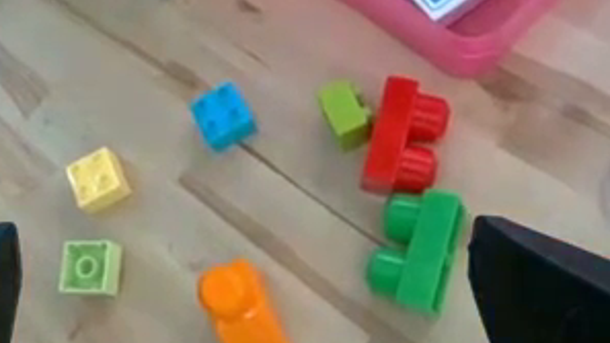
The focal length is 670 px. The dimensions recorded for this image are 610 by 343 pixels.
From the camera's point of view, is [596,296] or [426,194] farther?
[426,194]

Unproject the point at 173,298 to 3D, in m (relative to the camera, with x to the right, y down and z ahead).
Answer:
(-0.082, 0.079, 0.412)

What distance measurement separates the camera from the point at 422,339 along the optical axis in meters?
0.38

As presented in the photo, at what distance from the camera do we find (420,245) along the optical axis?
14.45 inches

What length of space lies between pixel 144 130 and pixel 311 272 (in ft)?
0.49

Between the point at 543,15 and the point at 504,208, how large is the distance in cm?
12.5

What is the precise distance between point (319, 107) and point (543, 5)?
0.14 metres

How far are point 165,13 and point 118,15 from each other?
39mm

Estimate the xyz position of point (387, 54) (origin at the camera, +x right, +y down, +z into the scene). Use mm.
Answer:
(51, -75, 440)

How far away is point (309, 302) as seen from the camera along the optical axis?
39.9 cm

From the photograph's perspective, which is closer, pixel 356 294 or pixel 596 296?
pixel 596 296

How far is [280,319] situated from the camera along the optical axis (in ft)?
1.31

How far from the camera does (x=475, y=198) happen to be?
1.319 feet

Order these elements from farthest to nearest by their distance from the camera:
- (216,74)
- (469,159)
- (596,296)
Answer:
(216,74) > (469,159) > (596,296)

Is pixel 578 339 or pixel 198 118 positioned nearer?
pixel 578 339

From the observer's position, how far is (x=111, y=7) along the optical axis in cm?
49.0

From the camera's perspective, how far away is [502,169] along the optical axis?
1.329 ft

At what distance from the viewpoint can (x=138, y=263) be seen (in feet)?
1.39

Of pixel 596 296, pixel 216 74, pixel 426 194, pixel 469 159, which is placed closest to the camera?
pixel 596 296

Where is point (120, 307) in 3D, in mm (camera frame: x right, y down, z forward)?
(-117, 86, 416)

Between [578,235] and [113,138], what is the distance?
29.1cm

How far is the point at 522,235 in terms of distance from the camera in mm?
104

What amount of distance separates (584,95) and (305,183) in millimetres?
167
